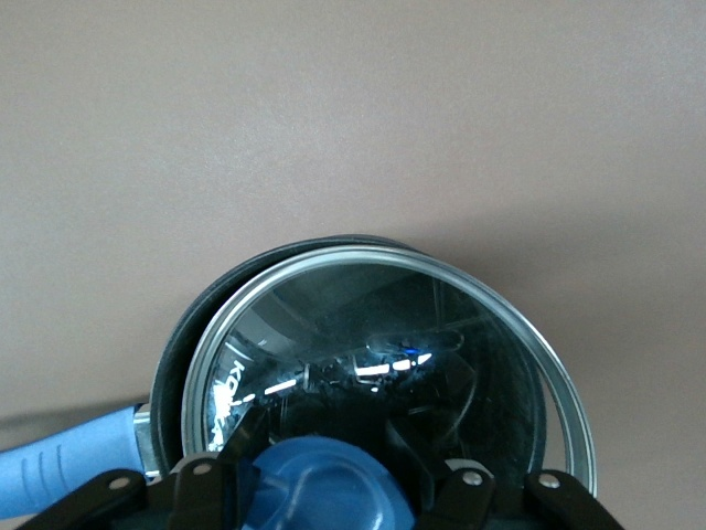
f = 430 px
The camera's distance to the blue knob at (320, 491) comes out to 12.5 cm.
In camera coordinates, the point at (418, 275) has a depth of 18.0 cm.
In the depth comparison of the point at (558, 393) and the point at (307, 102), the closer one is the point at (558, 393).
The blue knob at (320, 491) and the point at (558, 393) sit about 10.6 cm from each other.
The point at (64, 271) lies at roughly 25.6 cm from the camera.
